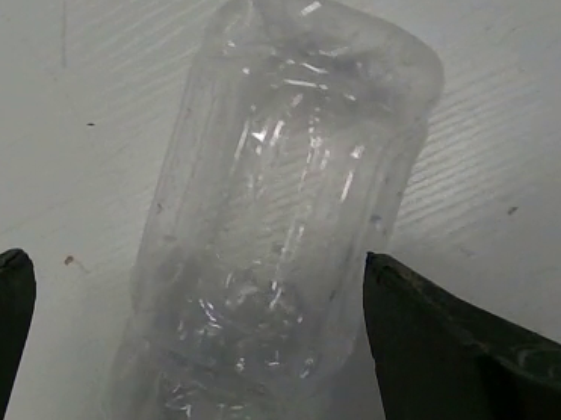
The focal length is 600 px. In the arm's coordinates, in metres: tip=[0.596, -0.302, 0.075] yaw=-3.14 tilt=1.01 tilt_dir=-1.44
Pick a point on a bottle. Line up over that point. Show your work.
Bottle: pixel (310, 98)
Spot straight below the gripper: (234, 266)
Gap right in the picture ≈ 0.027 m
Gap up in the picture ≈ 0.056 m
Picture right, in the arm's axes = (cos(yaw), sin(yaw)) = (cos(-3.14), sin(-3.14)) = (-1.000, -0.002)
Picture up, in the arm's axes = (-sin(yaw), cos(yaw)) = (0.002, -1.000)
Move = gap right × picture right + gap up × picture up = 0.027 × (-1.000, -0.002) + 0.056 × (0.002, -1.000) = (-0.027, -0.056) m
Goal = tip + move = (0.596, -0.302) + (-0.027, -0.056) = (0.569, -0.358) m
Distance to move = √((-0.027)² + (-0.056)²) = 0.062 m
Lined up before the move (within 0.02 m)? 0.062 ≥ 0.02, so no
